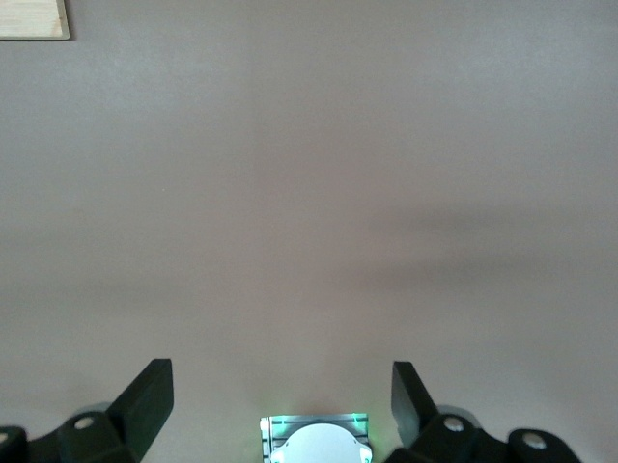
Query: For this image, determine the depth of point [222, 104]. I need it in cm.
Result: about 52.5 cm
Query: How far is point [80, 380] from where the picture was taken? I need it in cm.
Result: about 64.4 cm
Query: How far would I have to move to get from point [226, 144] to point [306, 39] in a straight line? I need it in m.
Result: about 0.182 m
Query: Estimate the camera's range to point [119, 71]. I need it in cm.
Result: about 50.8 cm
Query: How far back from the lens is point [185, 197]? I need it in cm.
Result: about 56.0 cm
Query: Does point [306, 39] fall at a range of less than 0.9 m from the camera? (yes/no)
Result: yes
